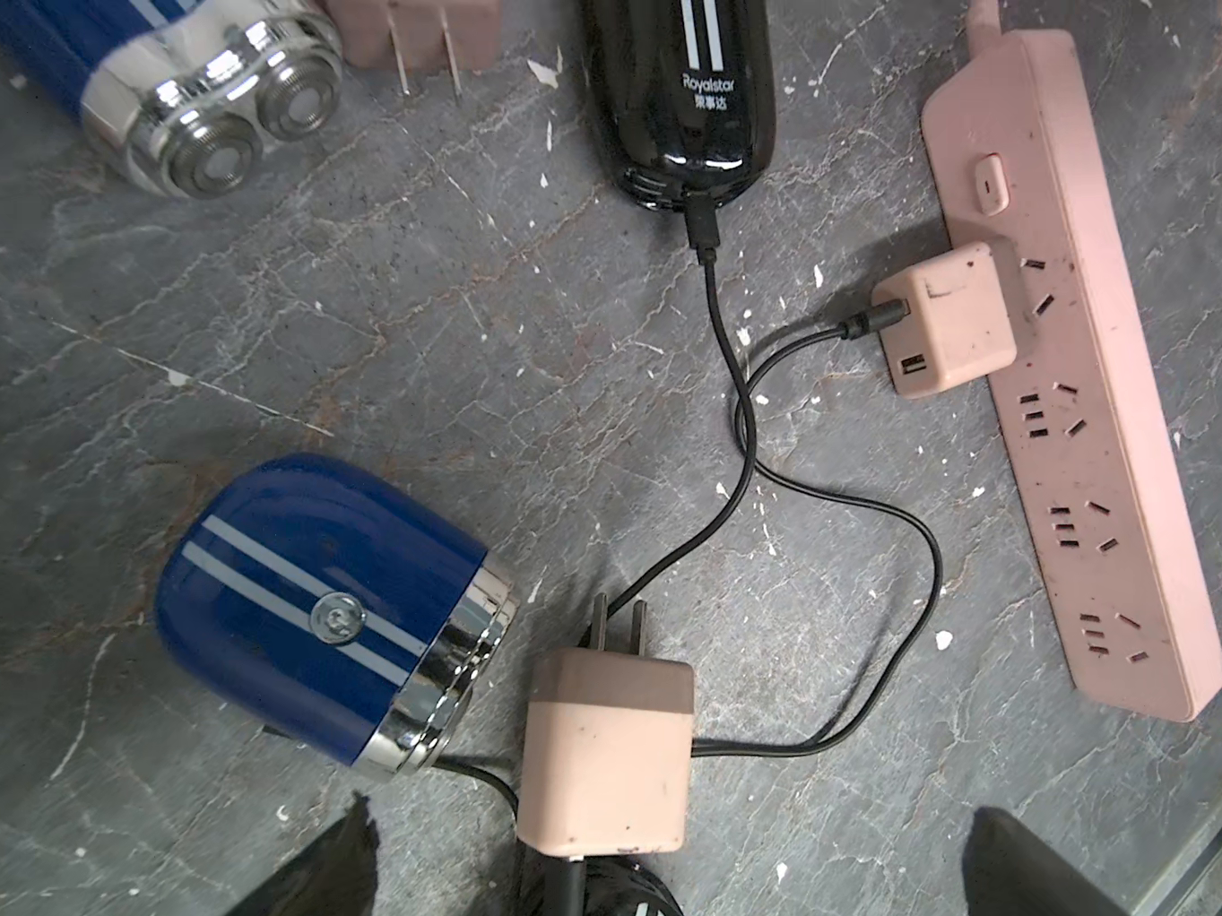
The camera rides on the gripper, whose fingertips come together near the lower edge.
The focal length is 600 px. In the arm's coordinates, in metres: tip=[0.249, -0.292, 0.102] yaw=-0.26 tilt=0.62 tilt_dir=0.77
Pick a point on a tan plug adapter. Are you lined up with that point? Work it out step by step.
Tan plug adapter: pixel (611, 726)
Spot straight below the gripper: (592, 747)
Offset right in the image ≈ 0.005 m
Offset up in the image ≈ 0.004 m
Image right, in the arm's axes = (cos(yaw), sin(yaw)) = (cos(-0.26), sin(-0.26)) = (0.966, -0.257)
Image up, in the arm's axes = (-sin(yaw), cos(yaw)) = (0.257, 0.966)
Move = offset right × image right + offset up × image up = 0.005 × (0.966, -0.257) + 0.004 × (0.257, 0.966) = (0.006, 0.003) m
Target = tip + move = (0.249, -0.292) + (0.006, 0.003) = (0.255, -0.289) m
Distance to move = √(0.006² + 0.003²) = 0.007 m
Lined up (within 0.02 m)? 0.007 < 0.02, so yes
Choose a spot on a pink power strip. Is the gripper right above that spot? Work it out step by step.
Pink power strip: pixel (1010, 136)
Spot straight below the gripper: (592, 747)
Offset right in the image ≈ 0.140 m
Offset up in the image ≈ 0.173 m
Image right, in the arm's axes = (cos(yaw), sin(yaw)) = (cos(-0.26), sin(-0.26)) = (0.966, -0.257)
Image up, in the arm's axes = (-sin(yaw), cos(yaw)) = (0.257, 0.966)
Move = offset right × image right + offset up × image up = 0.140 × (0.966, -0.257) + 0.173 × (0.257, 0.966) = (0.180, 0.131) m
Target = tip + move = (0.249, -0.292) + (0.180, 0.131) = (0.429, -0.161) m
Distance to move = √(0.180² + 0.131²) = 0.223 m
Lined up (within 0.02 m)? 0.223 ≥ 0.02, so no
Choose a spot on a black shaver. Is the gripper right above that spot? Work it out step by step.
Black shaver: pixel (682, 73)
Spot straight below the gripper: (592, 747)
Offset right in the image ≈ 0.023 m
Offset up in the image ≈ 0.165 m
Image right, in the arm's axes = (cos(yaw), sin(yaw)) = (cos(-0.26), sin(-0.26)) = (0.966, -0.257)
Image up, in the arm's axes = (-sin(yaw), cos(yaw)) = (0.257, 0.966)
Move = offset right × image right + offset up × image up = 0.023 × (0.966, -0.257) + 0.165 × (0.257, 0.966) = (0.065, 0.153) m
Target = tip + move = (0.249, -0.292) + (0.065, 0.153) = (0.314, -0.139) m
Distance to move = √(0.065² + 0.153²) = 0.166 m
Lined up (within 0.02 m)? 0.166 ≥ 0.02, so no
